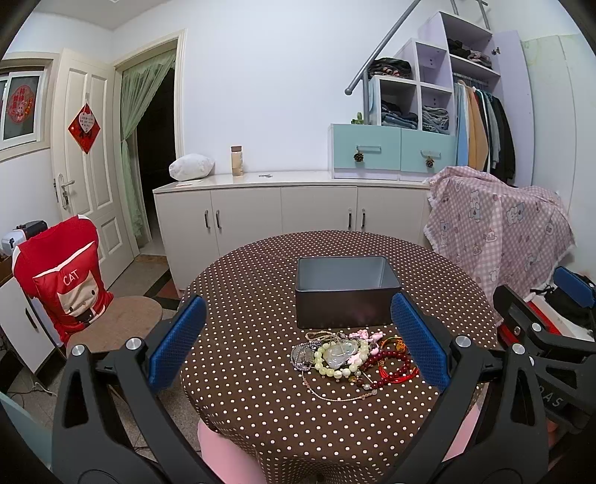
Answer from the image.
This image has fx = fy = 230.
Let me know the depth of the spot at pixel (140, 137). [metres] Leave out the unit. Answer: 1.8
Let me know the depth of the spot at pixel (247, 183). [metres] Leave out the unit. Answer: 1.1
Let me know the depth of the spot at pixel (189, 169). [metres] Leave out the unit. Answer: 1.3
Let me know the depth of the spot at pixel (332, 396). [metres] Leave out the unit. Answer: 0.2
Let me know the depth of the spot at pixel (472, 120). [metres] Leave out the unit. Answer: 0.9
Let me know the depth of the spot at pixel (261, 80). [metres] Leave out the unit. Answer: 1.3
Does the spot at pixel (245, 91) sit beyond the 0.9 meters mark from the camera? Return a boolean. Answer: True
From the spot at pixel (332, 396), how far is the spot at pixel (261, 80), in metres? Leave out the unit. Answer: 1.7
